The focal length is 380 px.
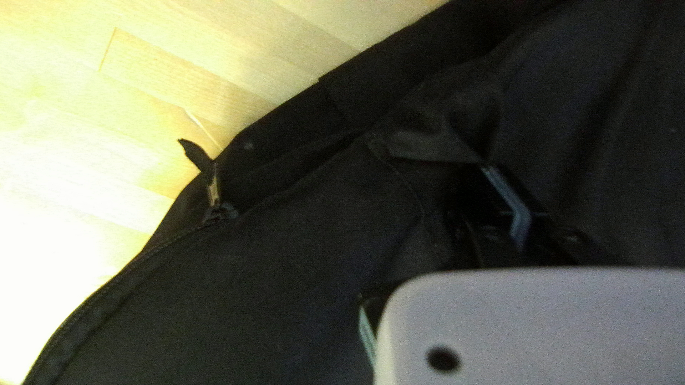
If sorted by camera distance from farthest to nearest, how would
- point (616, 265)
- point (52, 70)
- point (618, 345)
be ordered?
point (52, 70) → point (616, 265) → point (618, 345)

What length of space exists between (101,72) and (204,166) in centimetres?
7.9

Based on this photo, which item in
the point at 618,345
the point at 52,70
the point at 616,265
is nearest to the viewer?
the point at 618,345

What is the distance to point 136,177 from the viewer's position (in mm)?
237

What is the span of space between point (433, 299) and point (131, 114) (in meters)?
0.223

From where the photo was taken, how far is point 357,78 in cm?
25.0

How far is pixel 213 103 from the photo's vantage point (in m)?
0.239

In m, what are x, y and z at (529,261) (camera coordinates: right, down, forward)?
(0.061, 0.023, 0.118)

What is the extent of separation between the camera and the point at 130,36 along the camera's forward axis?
221mm

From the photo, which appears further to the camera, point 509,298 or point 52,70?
point 52,70

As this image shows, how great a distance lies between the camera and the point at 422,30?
0.253 m

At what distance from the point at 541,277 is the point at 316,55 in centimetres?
20.7

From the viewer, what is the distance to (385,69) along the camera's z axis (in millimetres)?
251

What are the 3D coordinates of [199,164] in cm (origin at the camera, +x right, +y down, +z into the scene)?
(-8.7, -1.5, 23.7)

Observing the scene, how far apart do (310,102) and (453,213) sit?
0.140 metres

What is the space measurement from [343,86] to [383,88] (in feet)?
0.088

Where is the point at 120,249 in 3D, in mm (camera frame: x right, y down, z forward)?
(-141, 40, 244)

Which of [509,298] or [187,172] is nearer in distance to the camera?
[509,298]

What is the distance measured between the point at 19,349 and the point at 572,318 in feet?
1.027

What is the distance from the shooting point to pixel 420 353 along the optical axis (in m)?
0.065

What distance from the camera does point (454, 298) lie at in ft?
0.241

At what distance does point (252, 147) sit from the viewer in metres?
0.241

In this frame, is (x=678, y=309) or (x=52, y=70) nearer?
(x=678, y=309)
